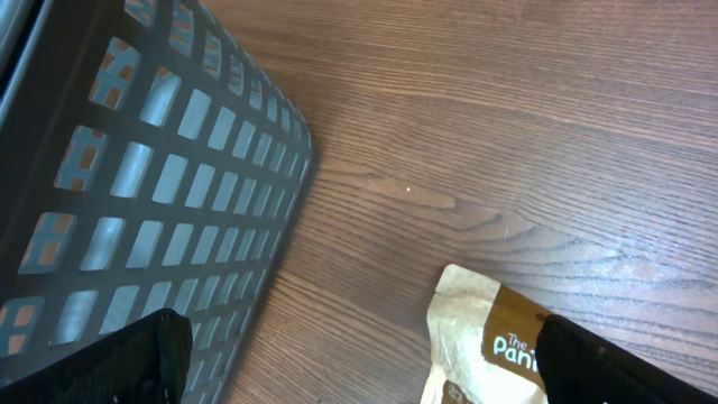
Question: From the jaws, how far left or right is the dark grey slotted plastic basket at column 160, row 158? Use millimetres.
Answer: 96 mm to the left.

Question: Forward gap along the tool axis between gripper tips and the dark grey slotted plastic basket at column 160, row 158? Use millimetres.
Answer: 96 mm.

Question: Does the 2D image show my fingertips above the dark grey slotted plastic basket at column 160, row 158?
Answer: No.

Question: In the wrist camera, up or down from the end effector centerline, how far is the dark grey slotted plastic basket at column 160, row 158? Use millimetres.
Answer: 14 mm up.

